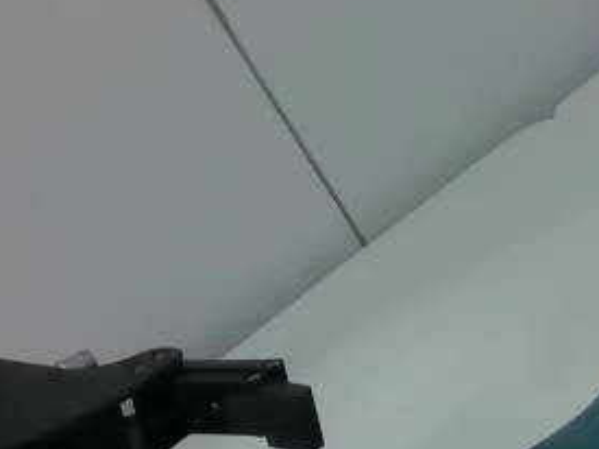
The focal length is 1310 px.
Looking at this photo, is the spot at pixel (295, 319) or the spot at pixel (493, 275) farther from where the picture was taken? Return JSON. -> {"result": "spot at pixel (295, 319)"}
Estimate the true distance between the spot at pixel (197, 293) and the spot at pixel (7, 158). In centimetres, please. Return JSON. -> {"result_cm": 15.8}
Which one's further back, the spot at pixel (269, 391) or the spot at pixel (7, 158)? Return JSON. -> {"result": "spot at pixel (7, 158)"}
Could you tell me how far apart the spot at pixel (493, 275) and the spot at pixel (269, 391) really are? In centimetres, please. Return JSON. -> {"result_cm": 36.8}
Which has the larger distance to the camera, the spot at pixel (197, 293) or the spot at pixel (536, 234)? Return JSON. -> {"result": "spot at pixel (197, 293)"}
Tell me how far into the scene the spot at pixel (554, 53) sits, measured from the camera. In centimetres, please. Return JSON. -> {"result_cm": 98.3}
